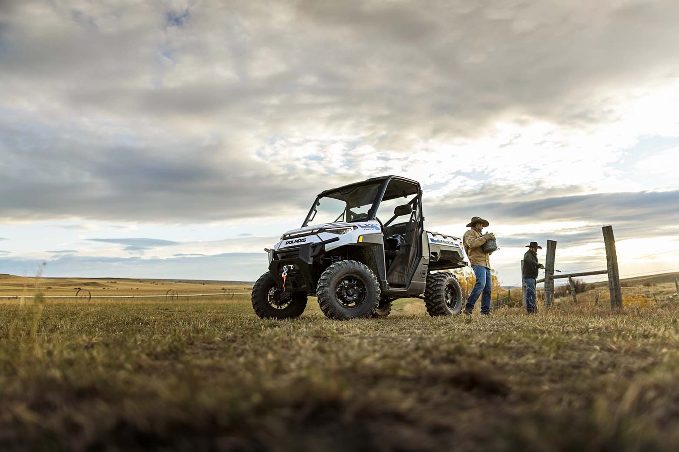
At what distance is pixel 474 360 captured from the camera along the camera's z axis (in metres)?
3.15

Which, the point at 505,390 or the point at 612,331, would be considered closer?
the point at 505,390

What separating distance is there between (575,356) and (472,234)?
770 centimetres

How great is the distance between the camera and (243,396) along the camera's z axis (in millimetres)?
2199

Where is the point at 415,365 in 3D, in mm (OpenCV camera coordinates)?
(458, 838, 2895)

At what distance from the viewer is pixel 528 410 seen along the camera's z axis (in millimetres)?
2244

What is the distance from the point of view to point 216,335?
5004mm

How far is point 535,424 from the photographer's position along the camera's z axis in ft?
6.52

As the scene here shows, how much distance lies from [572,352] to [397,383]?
2.28m

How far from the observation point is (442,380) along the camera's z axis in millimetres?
2646

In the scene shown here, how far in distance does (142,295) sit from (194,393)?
34.1m

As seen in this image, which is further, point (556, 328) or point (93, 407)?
point (556, 328)

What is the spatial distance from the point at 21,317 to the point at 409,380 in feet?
22.1

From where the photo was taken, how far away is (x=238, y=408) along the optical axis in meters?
2.04

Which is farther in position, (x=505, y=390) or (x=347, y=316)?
(x=347, y=316)

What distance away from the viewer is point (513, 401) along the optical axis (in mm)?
2443

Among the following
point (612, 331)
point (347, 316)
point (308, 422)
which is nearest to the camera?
point (308, 422)

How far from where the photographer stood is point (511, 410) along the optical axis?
2236 mm

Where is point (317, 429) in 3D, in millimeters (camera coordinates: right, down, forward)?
(-90, 819, 1940)

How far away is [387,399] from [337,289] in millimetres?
6064

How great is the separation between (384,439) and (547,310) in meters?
14.3

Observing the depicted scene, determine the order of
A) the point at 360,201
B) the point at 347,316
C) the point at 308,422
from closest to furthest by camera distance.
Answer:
the point at 308,422 → the point at 347,316 → the point at 360,201

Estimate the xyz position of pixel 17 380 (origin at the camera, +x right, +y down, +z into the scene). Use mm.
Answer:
(-1961, 939, 2939)
